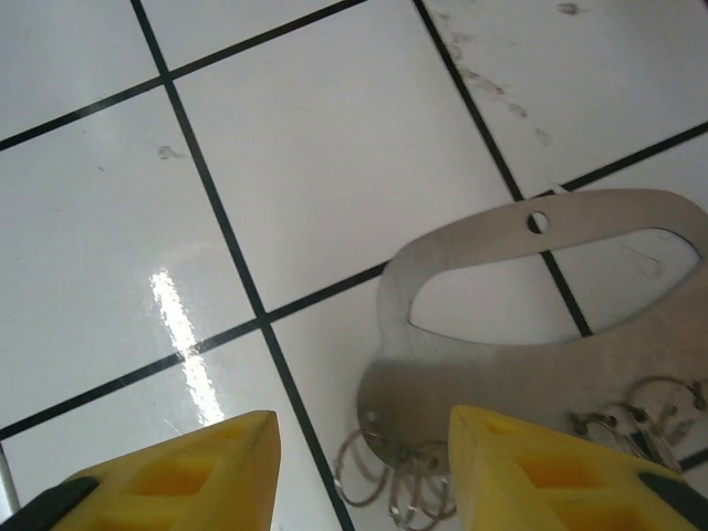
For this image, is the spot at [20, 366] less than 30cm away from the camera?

yes

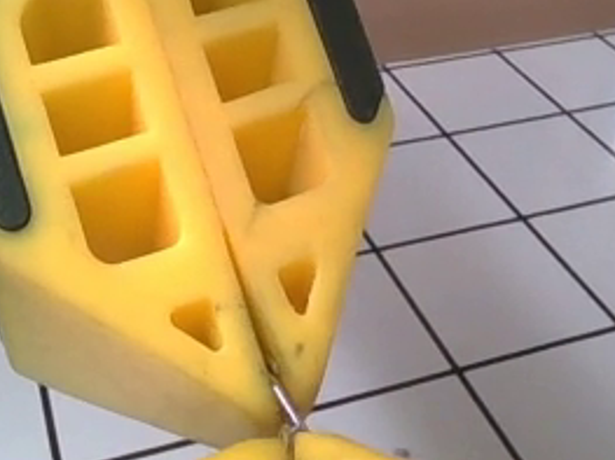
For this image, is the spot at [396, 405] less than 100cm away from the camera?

yes

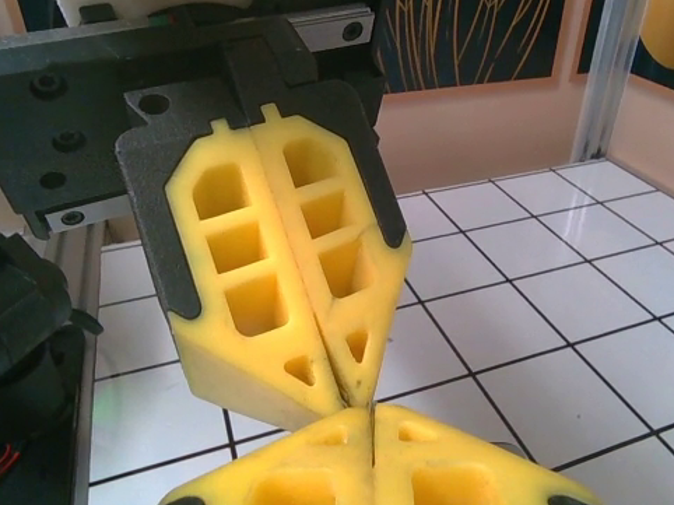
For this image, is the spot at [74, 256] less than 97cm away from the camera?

yes

